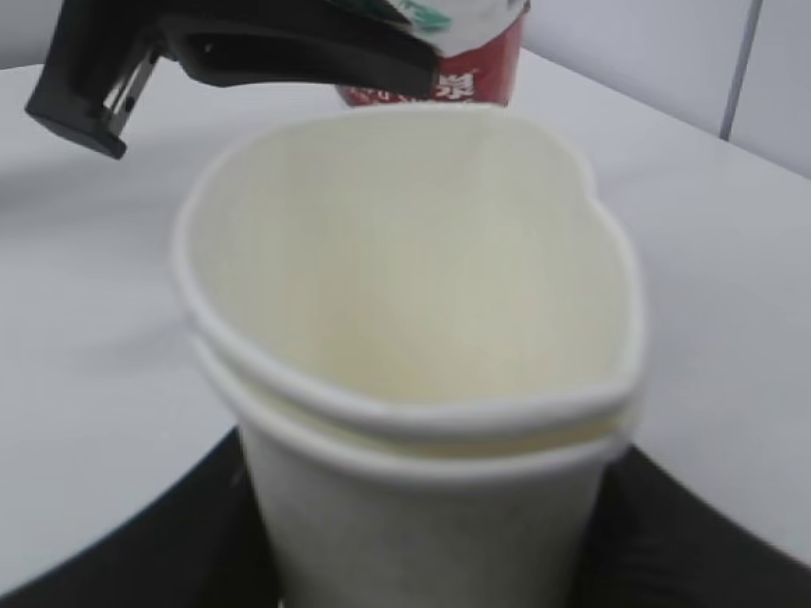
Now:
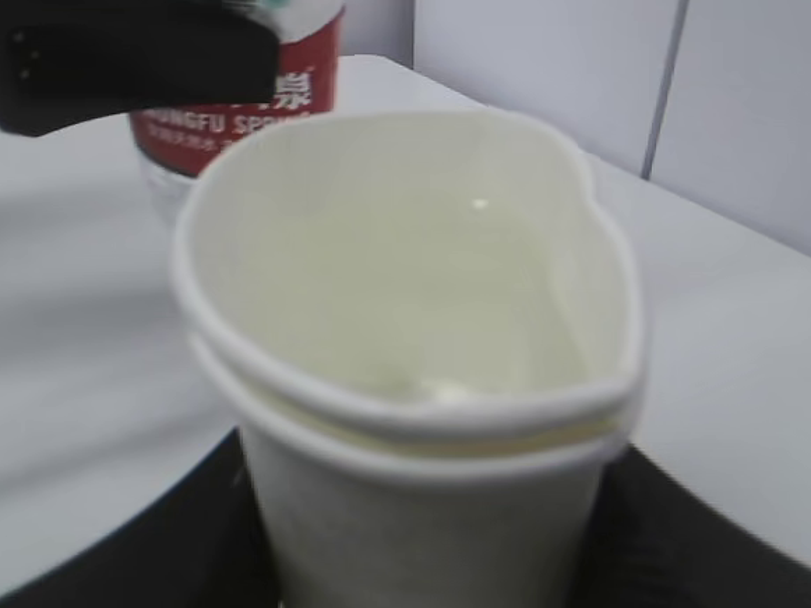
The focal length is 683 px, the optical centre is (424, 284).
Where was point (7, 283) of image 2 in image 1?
[108, 238]
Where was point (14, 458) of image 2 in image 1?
[130, 405]
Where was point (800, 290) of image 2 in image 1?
out of view
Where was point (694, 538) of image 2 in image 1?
on the gripper
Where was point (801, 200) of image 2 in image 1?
out of view
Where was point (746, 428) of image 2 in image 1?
out of view
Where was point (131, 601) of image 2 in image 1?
on the gripper
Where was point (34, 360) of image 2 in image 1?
[140, 313]
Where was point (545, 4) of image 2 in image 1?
out of view
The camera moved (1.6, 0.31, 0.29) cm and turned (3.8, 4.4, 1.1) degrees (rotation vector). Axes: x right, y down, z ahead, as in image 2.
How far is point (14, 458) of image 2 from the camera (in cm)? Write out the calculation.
In image 1: (130, 405)
Lens distortion: small
Without the rotation = (130, 405) rotated by (-3.8, -4.4, -1.1) degrees = (64, 464)
Disparity in x = 64 - 14 = 50 px
Pixels from centre = 64 - 424 = -360 px
Depth = (focal length * move right - pixels from centre * move ahead) / disparity = (683 * 1.6 - (-360) * 0.29) / 50 = (1092.8 - (-104.4)) / 50 = 1197.2 / 50 = 23.9 cm
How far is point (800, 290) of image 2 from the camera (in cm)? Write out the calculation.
In image 1: out of view, so can't triangulate
Depth ≈ 33.9 cm
